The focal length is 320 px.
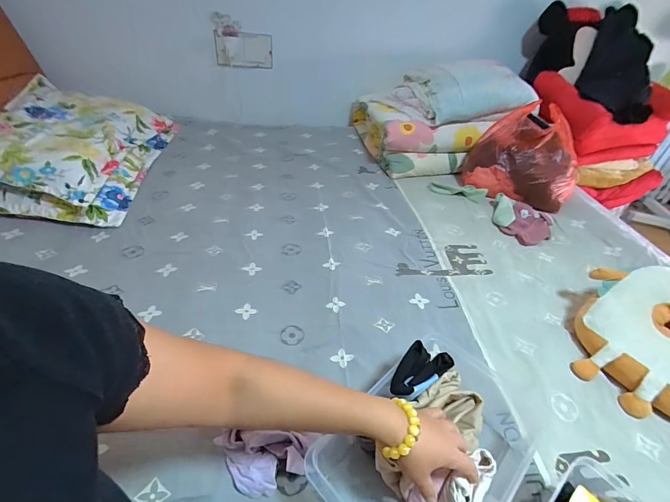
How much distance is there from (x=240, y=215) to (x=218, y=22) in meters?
1.061

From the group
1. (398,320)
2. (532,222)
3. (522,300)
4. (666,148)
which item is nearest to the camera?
(398,320)

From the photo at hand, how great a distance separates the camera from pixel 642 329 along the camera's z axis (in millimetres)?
642

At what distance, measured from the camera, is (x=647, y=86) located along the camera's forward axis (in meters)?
1.218

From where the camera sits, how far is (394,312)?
0.764 meters

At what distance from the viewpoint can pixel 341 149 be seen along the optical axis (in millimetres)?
1391

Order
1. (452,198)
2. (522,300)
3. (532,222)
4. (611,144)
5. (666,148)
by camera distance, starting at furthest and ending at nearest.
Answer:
(666,148) > (611,144) > (452,198) > (532,222) > (522,300)

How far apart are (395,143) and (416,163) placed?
0.117m

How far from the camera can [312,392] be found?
1.240ft

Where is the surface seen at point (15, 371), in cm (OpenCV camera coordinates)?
(-16.0, 6.1, 15.9)

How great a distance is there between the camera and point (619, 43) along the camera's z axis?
1273mm

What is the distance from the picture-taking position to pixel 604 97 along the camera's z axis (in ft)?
4.054

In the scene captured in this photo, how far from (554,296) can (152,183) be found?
4.309ft

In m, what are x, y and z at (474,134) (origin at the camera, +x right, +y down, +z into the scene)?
(0.515, -0.427, 1.168)

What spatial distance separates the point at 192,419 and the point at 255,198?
88.3 centimetres

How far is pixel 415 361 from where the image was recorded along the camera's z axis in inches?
21.83

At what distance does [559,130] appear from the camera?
1037mm

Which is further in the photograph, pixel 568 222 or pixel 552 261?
pixel 568 222

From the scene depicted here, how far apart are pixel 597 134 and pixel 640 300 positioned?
2.822 ft

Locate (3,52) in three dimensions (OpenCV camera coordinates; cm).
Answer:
(-108.0, -64.7, 103.5)

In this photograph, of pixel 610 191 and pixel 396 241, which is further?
pixel 610 191

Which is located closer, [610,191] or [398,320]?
[398,320]

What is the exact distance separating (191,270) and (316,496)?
59.5cm
